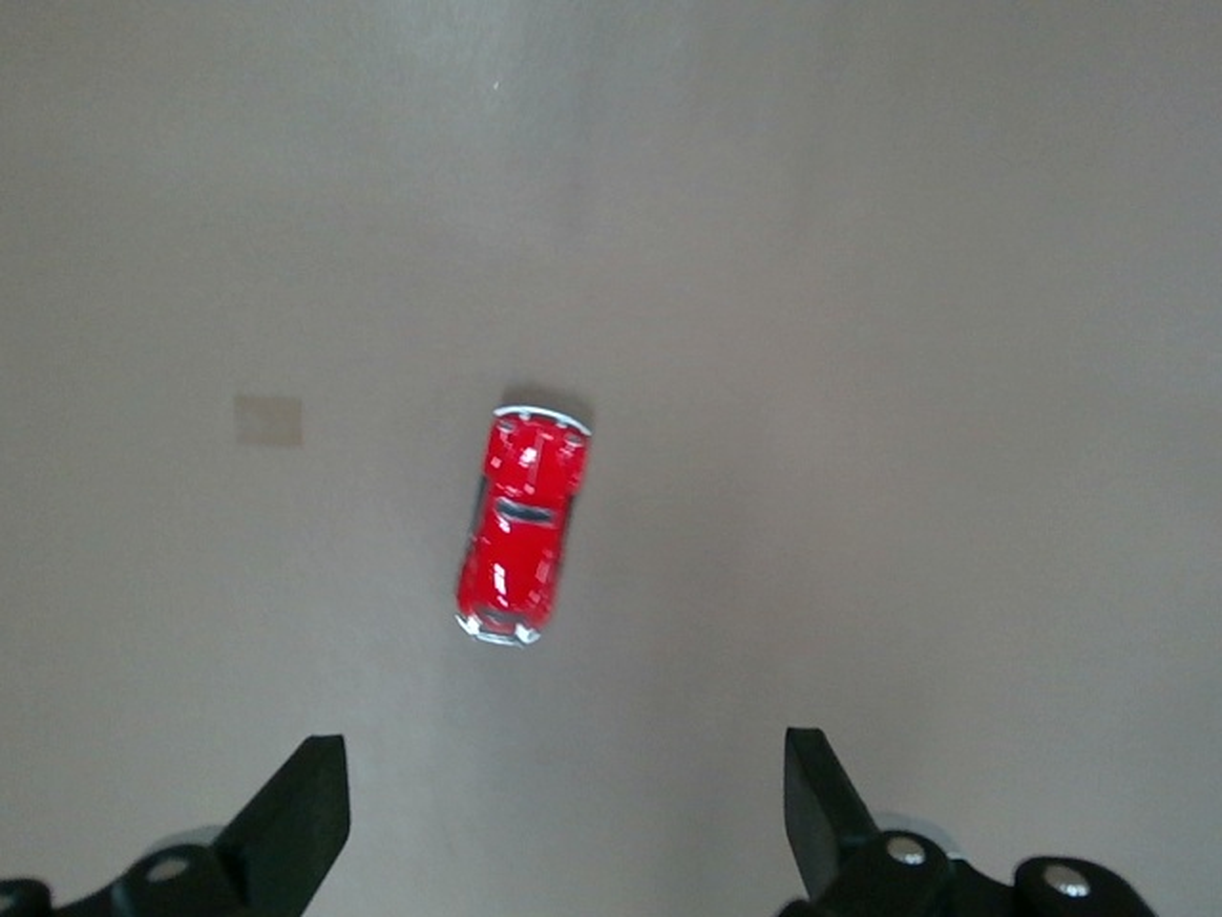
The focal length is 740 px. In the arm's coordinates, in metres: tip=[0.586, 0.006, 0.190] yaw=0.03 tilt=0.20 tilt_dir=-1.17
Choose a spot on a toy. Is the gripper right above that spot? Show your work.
Toy: at (522, 522)
Where the gripper would land: (563, 499)
Gap right in the picture ≈ -0.018 m
Gap up in the picture ≈ -0.008 m
Picture right, in the arm's axes = (cos(yaw), sin(yaw)) = (cos(0.03), sin(0.03)) = (1.000, 0.030)
Picture up, in the arm's axes = (-sin(yaw), cos(yaw)) = (-0.030, 1.000)
Move = gap right * picture right + gap up * picture up = -0.018 * (1.000, 0.030) + (-0.008) * (-0.030, 1.000) = (-0.018, -0.009) m
Target = tip + move = (0.586, 0.006) + (-0.018, -0.009) = (0.568, -0.003) m
Distance to move = sqrt((-0.018)^2 + (-0.009)^2) = 0.02012 m
Lined up (within 0.02 m)? 0.02012 >= 0.02, so no
